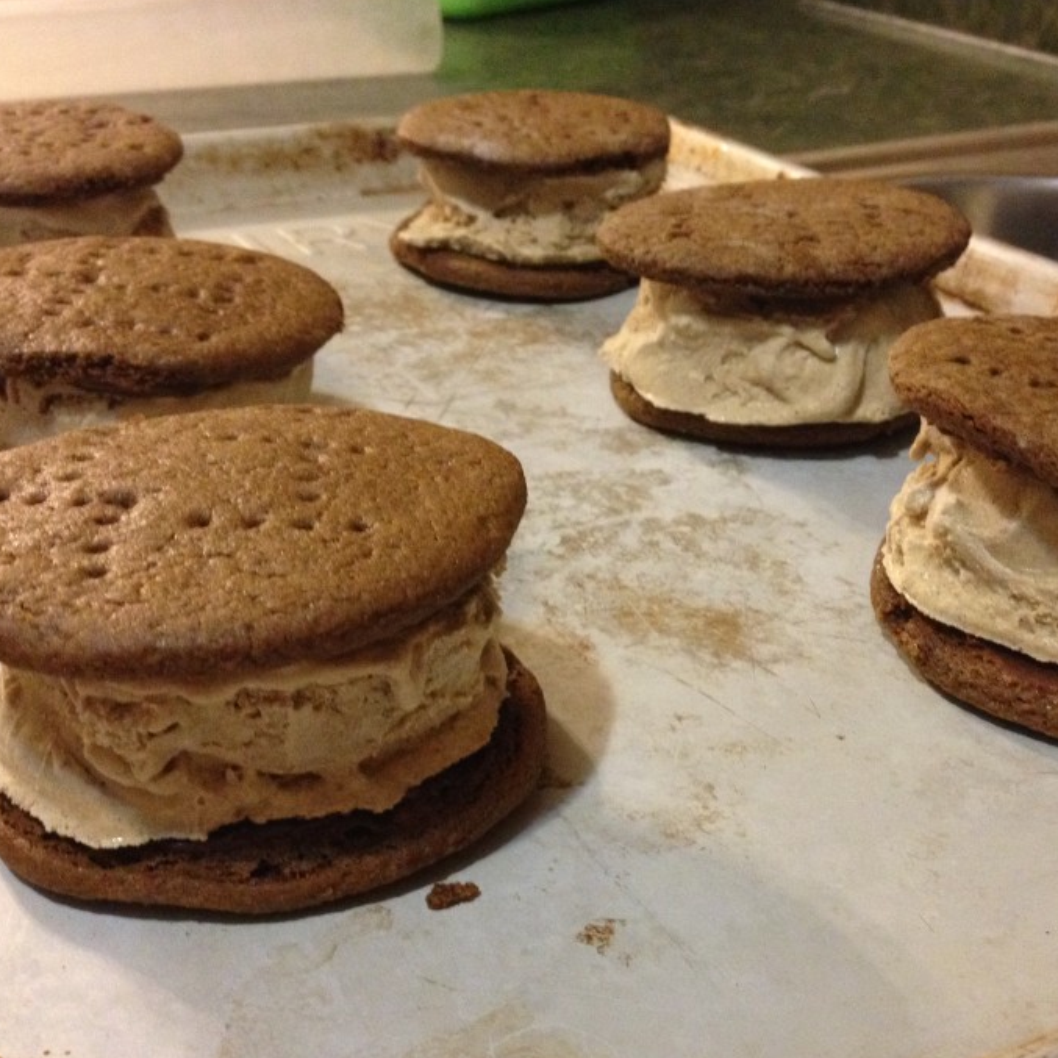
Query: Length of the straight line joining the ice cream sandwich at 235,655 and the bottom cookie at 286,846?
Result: About 1.2 inches apart.
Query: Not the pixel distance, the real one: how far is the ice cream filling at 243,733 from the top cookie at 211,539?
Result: Estimated: 1.0 inches.
